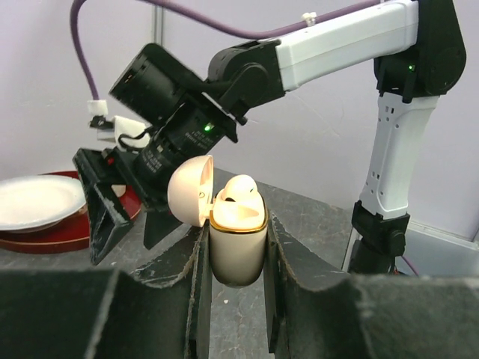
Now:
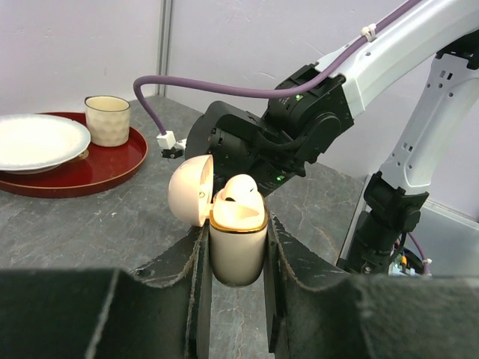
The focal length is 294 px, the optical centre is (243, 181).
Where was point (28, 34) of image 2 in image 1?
[33, 105]
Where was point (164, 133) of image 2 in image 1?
moved
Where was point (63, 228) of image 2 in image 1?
hidden
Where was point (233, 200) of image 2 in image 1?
moved
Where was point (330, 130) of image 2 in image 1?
moved
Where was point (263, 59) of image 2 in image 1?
hidden
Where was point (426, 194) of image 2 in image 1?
[407, 215]
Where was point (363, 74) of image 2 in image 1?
moved
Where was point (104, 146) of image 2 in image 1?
hidden
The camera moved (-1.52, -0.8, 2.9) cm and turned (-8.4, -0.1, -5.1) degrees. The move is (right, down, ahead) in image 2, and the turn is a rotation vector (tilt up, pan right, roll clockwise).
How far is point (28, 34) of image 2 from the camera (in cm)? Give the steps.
Match in image 1: (33, 105)
Lens distortion: small
Without the rotation = (33, 105) rotated by (8.4, 0.1, 5.1) degrees = (32, 37)
Shift in x = 32 - 28 = 4 px, too small to triangulate
Depth ≈ 60.2 cm
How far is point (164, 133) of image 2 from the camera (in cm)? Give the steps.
Match in image 1: it moved, so can't triangulate
Depth ≈ 37.1 cm
